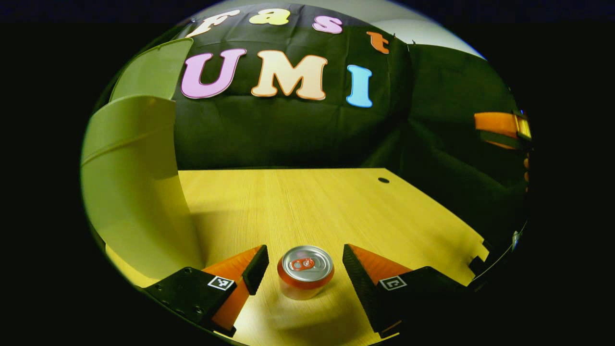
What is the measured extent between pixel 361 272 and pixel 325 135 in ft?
2.240

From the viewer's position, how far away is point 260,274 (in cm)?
10.3

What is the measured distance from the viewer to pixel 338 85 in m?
0.601

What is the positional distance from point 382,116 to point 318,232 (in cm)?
77.1

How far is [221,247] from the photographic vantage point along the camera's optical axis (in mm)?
202

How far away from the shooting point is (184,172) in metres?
0.438

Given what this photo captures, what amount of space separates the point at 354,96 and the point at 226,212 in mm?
761

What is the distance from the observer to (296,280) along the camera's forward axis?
106 millimetres

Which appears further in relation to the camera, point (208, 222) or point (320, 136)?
point (320, 136)

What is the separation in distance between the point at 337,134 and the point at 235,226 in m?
0.633

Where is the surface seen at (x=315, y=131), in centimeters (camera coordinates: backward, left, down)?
(-68.1, -3.9, -22.4)

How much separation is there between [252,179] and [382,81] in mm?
864

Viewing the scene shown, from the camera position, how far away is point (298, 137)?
2.207 feet

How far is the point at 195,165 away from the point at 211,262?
606mm

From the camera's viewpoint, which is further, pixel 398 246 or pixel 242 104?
pixel 242 104

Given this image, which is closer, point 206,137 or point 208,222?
point 208,222

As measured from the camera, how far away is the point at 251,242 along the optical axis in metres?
0.229

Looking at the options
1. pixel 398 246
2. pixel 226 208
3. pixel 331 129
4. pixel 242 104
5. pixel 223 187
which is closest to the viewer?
pixel 398 246

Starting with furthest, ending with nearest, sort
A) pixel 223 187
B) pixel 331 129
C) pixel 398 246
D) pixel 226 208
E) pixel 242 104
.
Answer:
pixel 331 129, pixel 242 104, pixel 223 187, pixel 226 208, pixel 398 246

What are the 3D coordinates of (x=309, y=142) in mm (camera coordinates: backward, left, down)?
(-698, -8, -168)

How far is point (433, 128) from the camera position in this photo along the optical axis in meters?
0.607

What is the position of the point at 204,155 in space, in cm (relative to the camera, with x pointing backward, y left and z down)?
(-58.4, 47.7, -9.7)

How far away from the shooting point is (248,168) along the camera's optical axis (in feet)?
2.229
